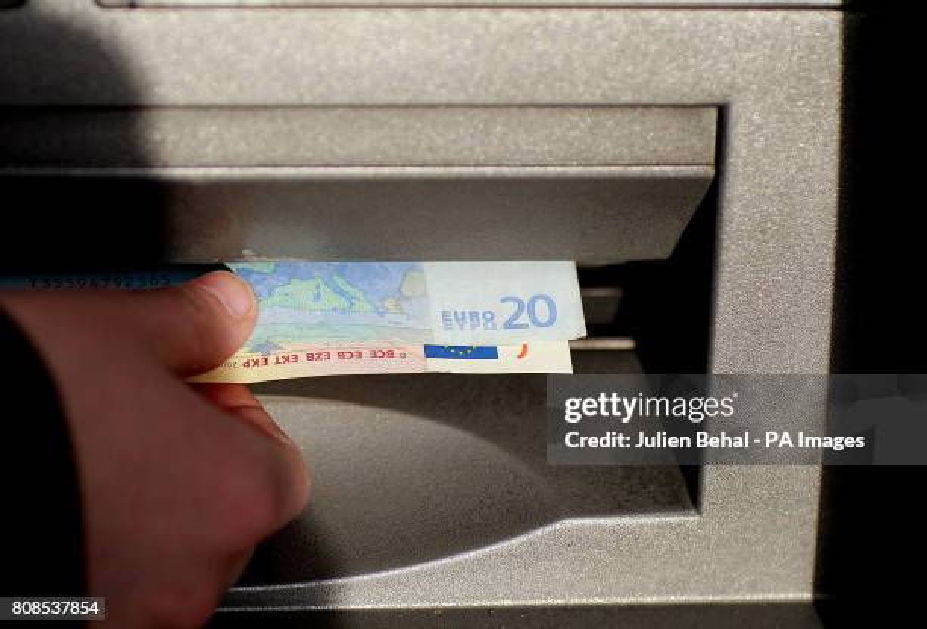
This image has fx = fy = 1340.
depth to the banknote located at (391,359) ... 30.3 cm.
